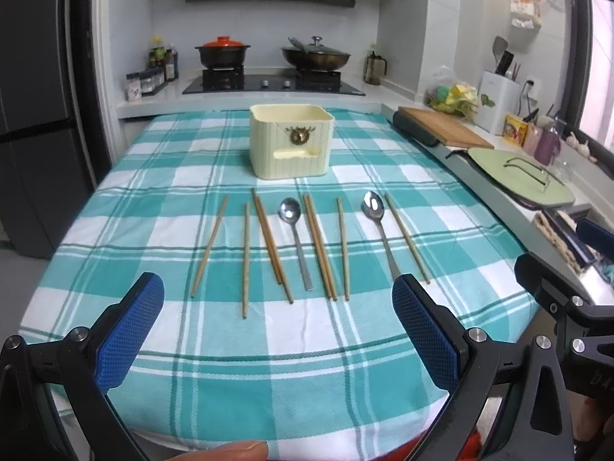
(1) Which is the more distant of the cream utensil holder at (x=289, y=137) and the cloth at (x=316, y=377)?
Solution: cream utensil holder
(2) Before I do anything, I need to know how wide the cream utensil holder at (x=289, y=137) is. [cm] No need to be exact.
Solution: 16
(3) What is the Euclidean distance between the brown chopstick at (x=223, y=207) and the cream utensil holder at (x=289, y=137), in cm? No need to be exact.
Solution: 18
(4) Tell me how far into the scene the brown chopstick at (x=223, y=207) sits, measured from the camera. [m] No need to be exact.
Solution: 0.47
